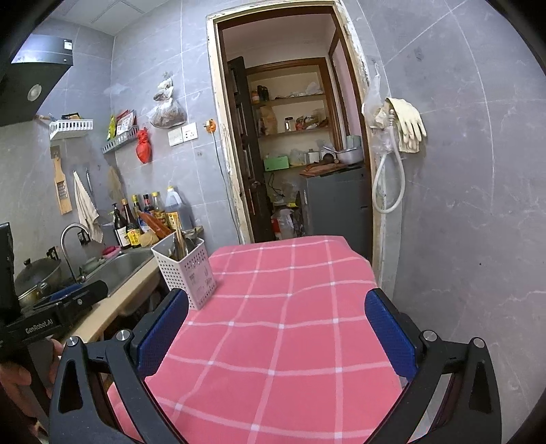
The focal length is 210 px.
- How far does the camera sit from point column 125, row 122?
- 82.1cm
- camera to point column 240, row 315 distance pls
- 41.3cm
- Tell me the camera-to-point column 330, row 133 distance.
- 201.1cm
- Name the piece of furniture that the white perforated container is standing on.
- The pink table
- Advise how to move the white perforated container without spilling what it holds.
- Keep it upright and move it slowly with a firm grip on its sides.
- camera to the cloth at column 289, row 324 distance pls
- 36.5cm
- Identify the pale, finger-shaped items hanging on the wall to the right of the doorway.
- They are a pair of gloves.
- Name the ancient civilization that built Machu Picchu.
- The Inca
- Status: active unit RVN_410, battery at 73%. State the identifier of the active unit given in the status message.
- RVN_410
